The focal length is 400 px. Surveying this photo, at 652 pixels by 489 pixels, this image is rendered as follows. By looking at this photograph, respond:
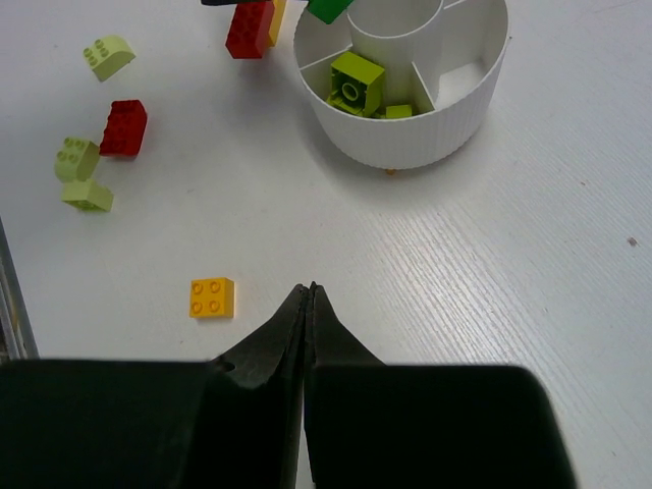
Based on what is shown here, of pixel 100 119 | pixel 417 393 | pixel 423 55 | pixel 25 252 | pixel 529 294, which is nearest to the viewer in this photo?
pixel 417 393

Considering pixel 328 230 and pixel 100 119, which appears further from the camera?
pixel 100 119

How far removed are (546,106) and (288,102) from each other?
0.233 m

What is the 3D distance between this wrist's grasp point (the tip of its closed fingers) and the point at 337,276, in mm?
184

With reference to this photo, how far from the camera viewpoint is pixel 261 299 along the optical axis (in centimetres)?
34.2

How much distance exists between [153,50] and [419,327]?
0.423 m

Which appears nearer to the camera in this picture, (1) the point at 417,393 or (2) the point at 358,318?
(1) the point at 417,393

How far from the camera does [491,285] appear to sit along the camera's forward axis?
305mm

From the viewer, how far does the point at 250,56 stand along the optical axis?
39.1cm

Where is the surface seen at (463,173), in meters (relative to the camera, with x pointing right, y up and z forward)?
(0.115, 0.065, 0.335)

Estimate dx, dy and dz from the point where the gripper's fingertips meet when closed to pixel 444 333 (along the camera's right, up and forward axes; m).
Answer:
(0.096, -0.047, 0.154)

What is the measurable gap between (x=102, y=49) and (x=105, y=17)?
0.081 m

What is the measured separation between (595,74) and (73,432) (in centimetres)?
42.4

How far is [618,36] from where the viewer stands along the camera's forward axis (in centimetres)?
33.9

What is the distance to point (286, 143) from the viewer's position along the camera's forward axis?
38.1 cm

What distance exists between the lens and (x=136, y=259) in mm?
381

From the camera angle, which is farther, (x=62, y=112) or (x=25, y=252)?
(x=62, y=112)

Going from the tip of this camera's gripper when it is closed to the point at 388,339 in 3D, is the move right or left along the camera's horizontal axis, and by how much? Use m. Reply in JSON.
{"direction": "right", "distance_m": 0.055}

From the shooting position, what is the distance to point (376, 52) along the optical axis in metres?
0.260

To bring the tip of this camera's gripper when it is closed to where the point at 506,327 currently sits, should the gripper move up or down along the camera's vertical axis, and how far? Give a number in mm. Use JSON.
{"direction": "down", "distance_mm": 41}

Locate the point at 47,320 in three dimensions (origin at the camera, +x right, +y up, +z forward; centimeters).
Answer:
(-27.1, -6.8, 38.3)

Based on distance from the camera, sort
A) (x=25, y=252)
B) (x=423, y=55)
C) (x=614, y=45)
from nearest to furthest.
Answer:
(x=423, y=55)
(x=614, y=45)
(x=25, y=252)

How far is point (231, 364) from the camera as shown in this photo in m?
0.077

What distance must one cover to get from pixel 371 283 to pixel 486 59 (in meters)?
0.205

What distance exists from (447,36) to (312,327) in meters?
0.281

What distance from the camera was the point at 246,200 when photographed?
1.223 feet

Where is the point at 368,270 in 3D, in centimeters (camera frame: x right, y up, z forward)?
(3.4, -1.6, 32.9)
